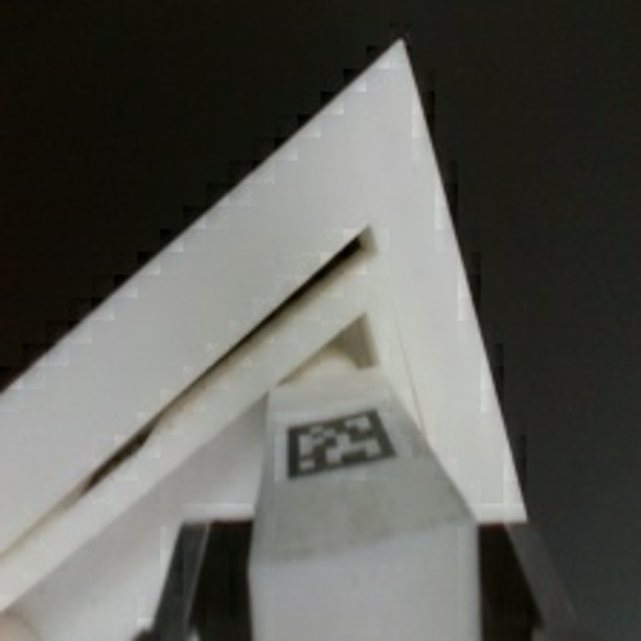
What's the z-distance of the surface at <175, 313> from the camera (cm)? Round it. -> 12
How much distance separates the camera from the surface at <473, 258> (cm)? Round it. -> 15
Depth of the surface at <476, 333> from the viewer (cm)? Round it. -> 12
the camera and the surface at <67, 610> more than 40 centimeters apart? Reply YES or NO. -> NO
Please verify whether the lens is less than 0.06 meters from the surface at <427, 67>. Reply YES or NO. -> NO
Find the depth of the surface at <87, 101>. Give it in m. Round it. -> 0.14
